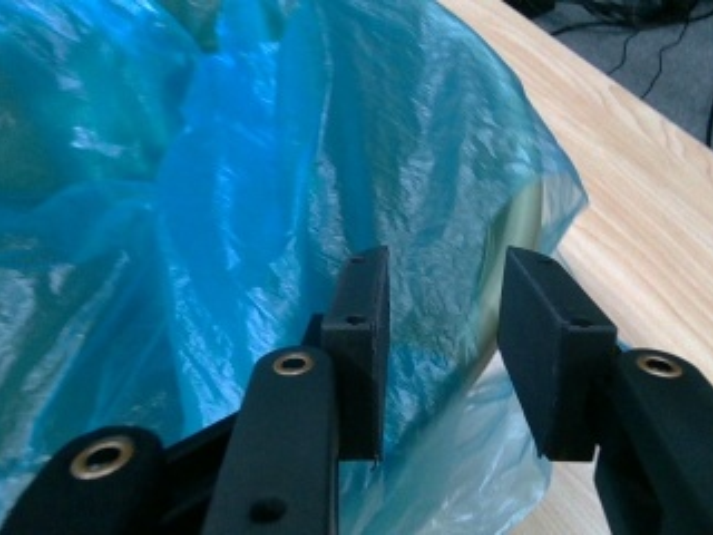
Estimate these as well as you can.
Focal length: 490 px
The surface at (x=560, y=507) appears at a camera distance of 0.259 m.
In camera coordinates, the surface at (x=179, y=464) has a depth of 0.064 m.
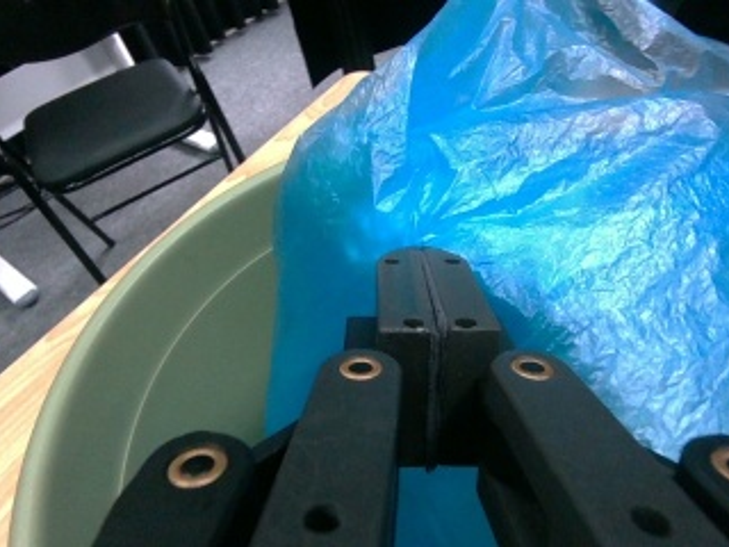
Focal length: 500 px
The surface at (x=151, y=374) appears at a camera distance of 0.179 m.
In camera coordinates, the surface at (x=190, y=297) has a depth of 0.193 m.
